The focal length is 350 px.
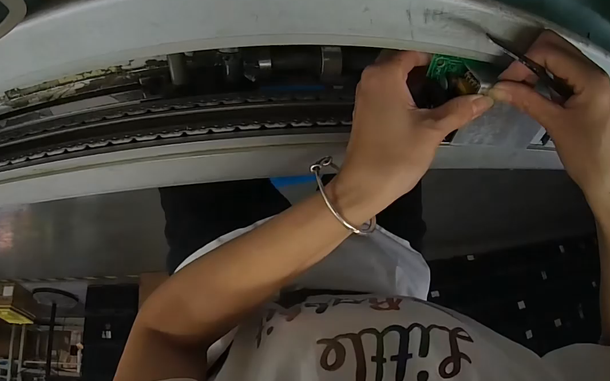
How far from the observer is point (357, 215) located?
0.20 metres

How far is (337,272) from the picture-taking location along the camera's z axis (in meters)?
0.38

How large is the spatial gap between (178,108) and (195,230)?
22.8 cm

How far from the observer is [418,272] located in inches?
17.08

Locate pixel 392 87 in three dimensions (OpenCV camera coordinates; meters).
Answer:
(0.054, -0.062, 0.200)

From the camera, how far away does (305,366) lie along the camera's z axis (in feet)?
0.63

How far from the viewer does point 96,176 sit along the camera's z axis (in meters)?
0.25

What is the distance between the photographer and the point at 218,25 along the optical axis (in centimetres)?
16.3

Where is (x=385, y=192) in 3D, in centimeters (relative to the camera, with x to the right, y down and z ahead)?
(4.6, 0.1, 19.9)

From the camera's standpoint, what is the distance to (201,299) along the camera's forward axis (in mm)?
229

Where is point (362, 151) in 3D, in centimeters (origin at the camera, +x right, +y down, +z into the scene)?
(3.4, -2.3, 20.2)

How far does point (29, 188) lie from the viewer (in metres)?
0.24

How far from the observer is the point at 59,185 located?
0.24 meters
